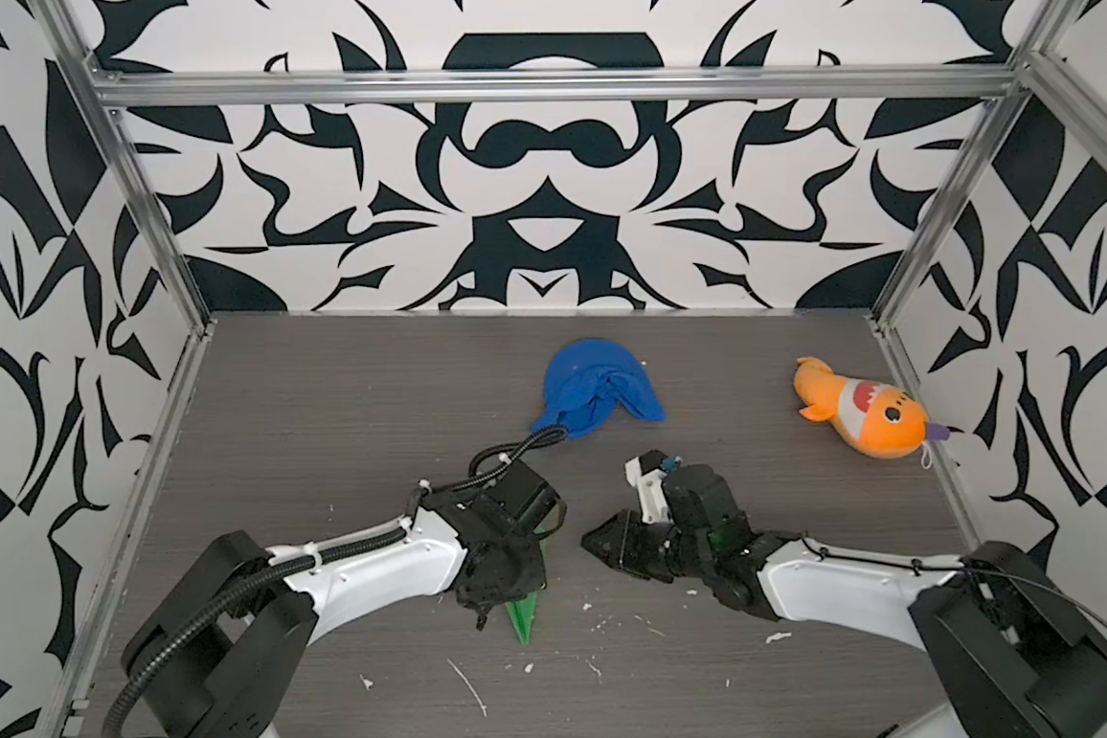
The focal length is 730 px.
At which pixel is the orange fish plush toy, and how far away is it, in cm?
(881, 419), 99.8 cm
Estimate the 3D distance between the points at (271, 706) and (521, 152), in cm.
82.3
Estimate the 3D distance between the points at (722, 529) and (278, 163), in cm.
80.0
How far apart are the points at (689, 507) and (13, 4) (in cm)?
95.1
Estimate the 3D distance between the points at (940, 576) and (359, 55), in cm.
86.5
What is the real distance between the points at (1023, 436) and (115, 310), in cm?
126.8
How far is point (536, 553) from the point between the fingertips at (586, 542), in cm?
11.7
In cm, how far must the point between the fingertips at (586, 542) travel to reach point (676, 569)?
15.2
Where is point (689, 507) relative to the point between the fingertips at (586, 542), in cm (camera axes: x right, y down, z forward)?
8.7, -7.1, -17.1
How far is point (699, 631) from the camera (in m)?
0.891
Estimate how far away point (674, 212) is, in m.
1.140
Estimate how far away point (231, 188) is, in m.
1.096
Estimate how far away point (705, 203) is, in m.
1.119
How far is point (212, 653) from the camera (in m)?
0.456
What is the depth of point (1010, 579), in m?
0.490
